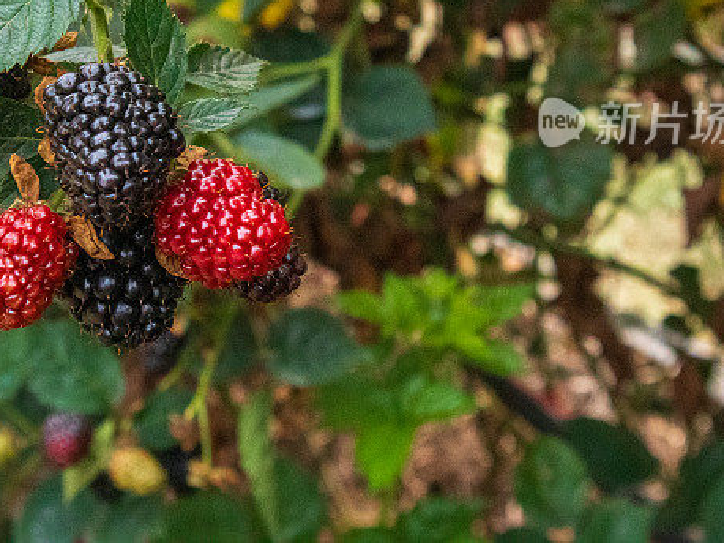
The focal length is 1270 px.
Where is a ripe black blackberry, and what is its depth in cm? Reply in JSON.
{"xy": [111, 142], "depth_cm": 17.2}
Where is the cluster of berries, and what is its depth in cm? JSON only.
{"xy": [120, 210], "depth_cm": 18.5}
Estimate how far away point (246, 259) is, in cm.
19.1
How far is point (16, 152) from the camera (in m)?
0.194
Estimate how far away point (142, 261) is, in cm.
19.6
